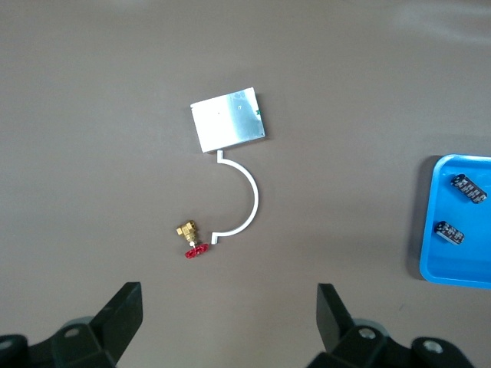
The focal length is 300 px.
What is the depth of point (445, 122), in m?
0.598
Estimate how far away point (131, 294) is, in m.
0.137
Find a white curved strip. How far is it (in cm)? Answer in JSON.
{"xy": [220, 160], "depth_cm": 61.6}
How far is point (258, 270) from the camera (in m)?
0.650
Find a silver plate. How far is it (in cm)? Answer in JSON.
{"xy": [227, 120], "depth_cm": 59.1}
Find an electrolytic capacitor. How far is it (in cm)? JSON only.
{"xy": [443, 229], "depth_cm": 59.2}
